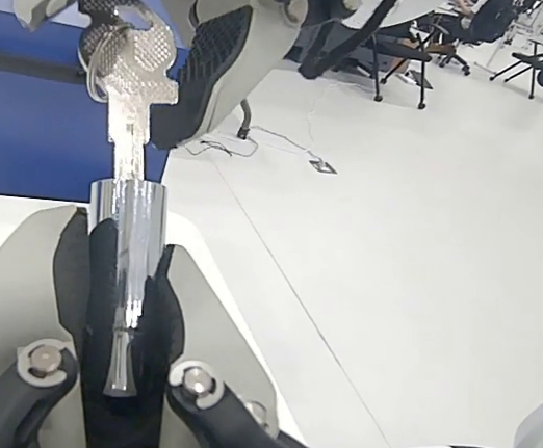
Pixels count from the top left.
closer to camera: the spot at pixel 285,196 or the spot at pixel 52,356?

the spot at pixel 52,356

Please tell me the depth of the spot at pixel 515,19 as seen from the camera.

22.0 feet

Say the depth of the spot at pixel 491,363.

6.3 feet

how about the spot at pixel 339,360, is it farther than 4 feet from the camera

yes

